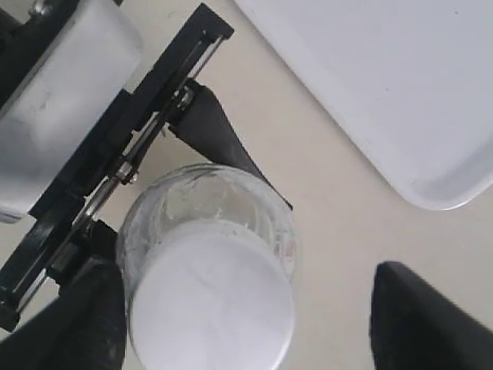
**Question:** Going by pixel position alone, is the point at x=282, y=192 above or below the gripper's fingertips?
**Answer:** above

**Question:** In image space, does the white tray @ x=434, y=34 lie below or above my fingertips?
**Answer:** above

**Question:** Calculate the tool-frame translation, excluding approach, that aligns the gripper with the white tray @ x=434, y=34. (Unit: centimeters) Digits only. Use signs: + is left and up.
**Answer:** -12.8, 2.8

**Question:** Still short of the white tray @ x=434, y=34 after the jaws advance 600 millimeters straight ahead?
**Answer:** no

